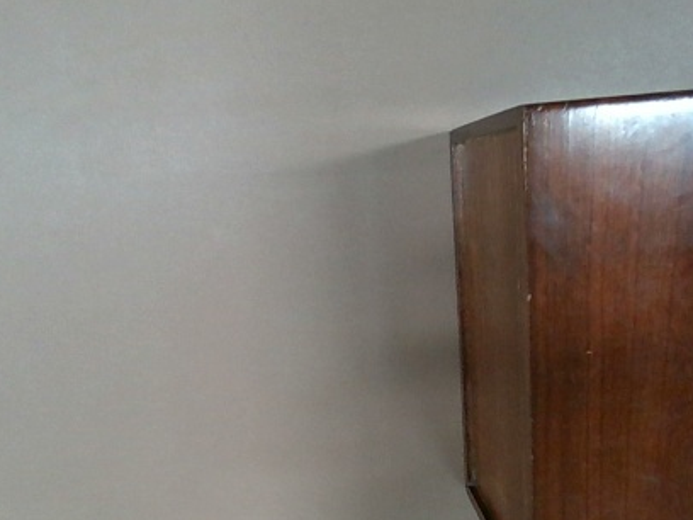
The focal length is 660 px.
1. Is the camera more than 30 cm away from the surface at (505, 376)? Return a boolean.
True
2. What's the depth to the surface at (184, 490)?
62.9 cm.
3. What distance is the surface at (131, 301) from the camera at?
60.7 cm.
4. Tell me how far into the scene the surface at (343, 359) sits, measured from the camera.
62.2 cm.
